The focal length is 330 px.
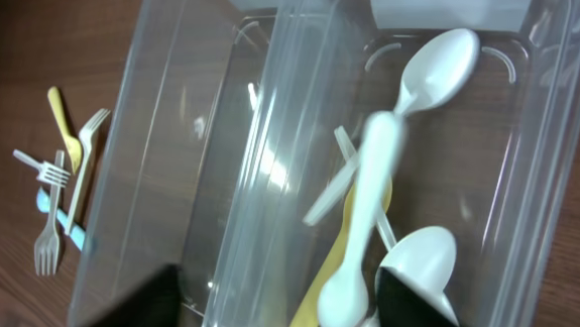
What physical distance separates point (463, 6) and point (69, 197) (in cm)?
47.3

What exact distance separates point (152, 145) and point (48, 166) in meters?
0.189

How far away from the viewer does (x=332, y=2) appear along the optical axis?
0.732 ft

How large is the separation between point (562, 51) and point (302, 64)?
161mm

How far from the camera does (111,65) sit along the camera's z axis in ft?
1.356

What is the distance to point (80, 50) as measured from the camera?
45.0cm

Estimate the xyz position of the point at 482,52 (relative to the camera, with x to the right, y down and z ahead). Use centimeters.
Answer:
(13.2, -7.6, 22.8)

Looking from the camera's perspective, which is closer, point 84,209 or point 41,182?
point 84,209

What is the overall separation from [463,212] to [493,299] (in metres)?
0.055

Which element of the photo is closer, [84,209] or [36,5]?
[84,209]

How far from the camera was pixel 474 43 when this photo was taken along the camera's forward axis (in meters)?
0.210

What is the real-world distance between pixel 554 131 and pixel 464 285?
4.36 inches

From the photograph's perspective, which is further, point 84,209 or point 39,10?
point 39,10

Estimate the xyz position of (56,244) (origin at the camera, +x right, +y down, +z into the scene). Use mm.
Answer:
(-306, 107, 416)

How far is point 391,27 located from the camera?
0.248 meters

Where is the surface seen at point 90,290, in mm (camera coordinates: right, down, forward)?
(-155, 98, 247)

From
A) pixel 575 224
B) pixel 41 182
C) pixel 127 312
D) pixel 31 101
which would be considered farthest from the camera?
pixel 31 101

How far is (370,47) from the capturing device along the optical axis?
26.2 cm

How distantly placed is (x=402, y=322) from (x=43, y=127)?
56.3 centimetres

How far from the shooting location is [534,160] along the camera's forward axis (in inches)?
8.21

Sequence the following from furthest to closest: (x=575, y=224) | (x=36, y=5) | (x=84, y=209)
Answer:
(x=36, y=5) > (x=84, y=209) > (x=575, y=224)

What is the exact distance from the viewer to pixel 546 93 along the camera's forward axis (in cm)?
21.0

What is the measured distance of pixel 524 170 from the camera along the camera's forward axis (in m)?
0.210
